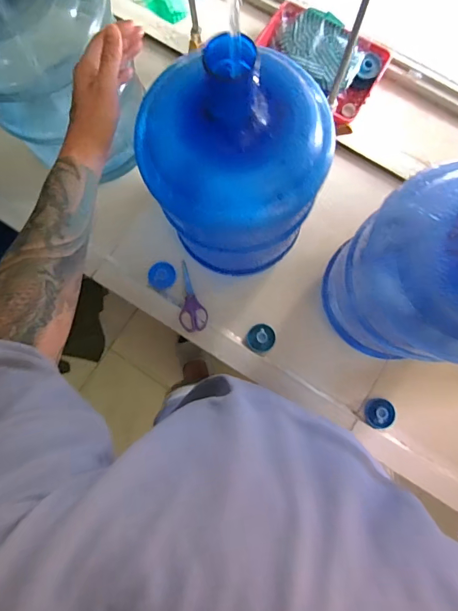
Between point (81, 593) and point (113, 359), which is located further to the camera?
point (113, 359)

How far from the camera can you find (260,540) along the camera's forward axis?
224 millimetres

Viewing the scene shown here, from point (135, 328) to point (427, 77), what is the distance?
1164mm

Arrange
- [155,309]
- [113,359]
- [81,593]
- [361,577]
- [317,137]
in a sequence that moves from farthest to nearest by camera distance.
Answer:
1. [113,359]
2. [155,309]
3. [317,137]
4. [361,577]
5. [81,593]

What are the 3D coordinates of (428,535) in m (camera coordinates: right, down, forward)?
(0.147, 0.168, 0.303)

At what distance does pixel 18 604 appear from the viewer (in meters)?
0.164

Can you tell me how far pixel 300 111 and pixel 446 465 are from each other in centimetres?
69.5

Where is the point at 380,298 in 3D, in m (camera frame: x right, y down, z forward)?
(0.199, -0.010, 0.527)

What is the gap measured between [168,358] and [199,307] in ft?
2.486

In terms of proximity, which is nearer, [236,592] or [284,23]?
[236,592]

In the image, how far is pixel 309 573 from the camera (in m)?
0.214

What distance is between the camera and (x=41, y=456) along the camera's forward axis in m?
0.263

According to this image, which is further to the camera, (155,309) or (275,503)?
(155,309)

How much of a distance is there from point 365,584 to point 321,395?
0.573 meters

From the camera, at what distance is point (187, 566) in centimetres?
19.7

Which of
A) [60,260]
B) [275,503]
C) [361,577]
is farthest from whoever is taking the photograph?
[60,260]

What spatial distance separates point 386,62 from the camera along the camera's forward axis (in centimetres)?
80.8

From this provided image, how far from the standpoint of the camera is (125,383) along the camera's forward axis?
149.0cm

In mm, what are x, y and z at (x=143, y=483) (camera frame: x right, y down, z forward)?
(-50, 104, 244)

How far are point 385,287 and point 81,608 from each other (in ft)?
1.466

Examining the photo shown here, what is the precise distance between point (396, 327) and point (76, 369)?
118.2cm

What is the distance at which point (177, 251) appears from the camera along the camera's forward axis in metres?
0.843

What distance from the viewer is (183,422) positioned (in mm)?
378
